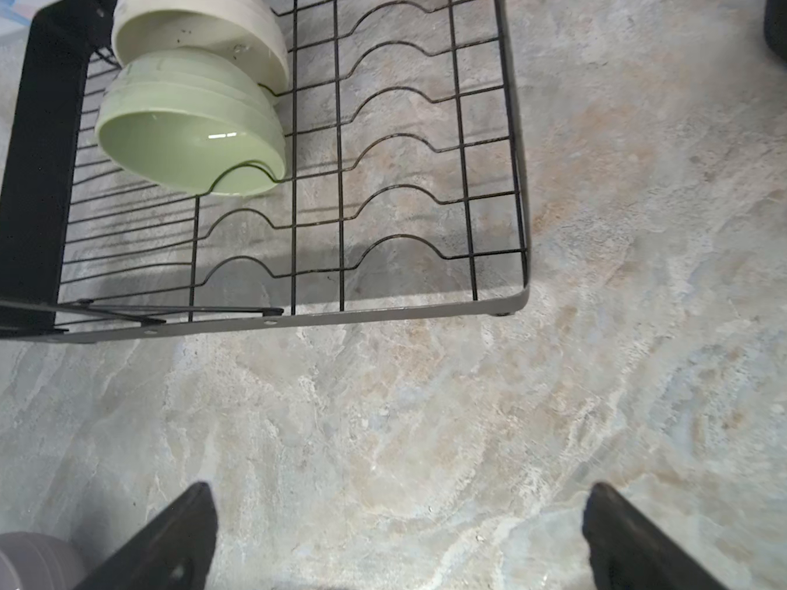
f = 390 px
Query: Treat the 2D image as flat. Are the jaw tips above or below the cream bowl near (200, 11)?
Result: Below
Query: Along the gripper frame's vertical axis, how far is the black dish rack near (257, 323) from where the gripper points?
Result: 7.4 centimeters down
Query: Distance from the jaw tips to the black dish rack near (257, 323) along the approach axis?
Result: Approximately 19.6 centimeters
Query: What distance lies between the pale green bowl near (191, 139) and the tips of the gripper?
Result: Approximately 30.3 centimeters
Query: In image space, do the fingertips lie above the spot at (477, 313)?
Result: No
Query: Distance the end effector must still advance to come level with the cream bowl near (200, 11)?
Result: Approximately 22.5 centimeters
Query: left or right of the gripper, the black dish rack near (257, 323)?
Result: Left
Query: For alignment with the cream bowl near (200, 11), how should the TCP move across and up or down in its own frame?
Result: 13.0 centimeters to the left, then 12.0 centimeters up
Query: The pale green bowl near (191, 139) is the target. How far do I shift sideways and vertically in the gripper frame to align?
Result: 16.5 centimeters to the left, then 4.6 centimeters up
